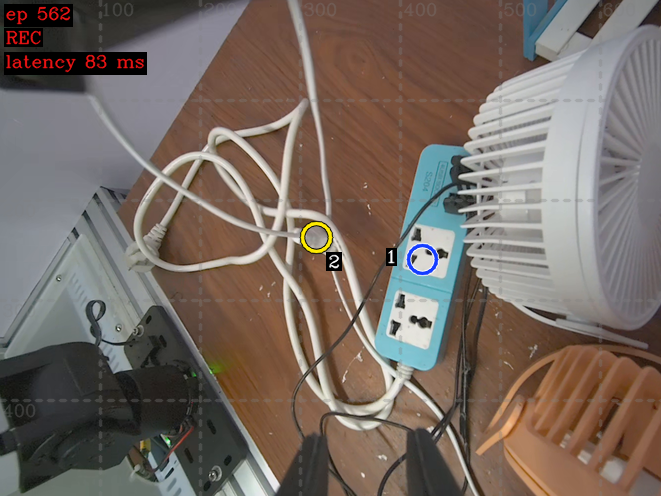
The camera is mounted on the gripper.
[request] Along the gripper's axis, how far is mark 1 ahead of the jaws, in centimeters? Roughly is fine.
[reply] Looks like 16 centimetres.
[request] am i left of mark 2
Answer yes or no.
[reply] no
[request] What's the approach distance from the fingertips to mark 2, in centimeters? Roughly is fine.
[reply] Roughly 22 centimetres ahead of the tips.
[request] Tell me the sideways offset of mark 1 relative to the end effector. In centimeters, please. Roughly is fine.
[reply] My estimate is 5 centimetres to the right.
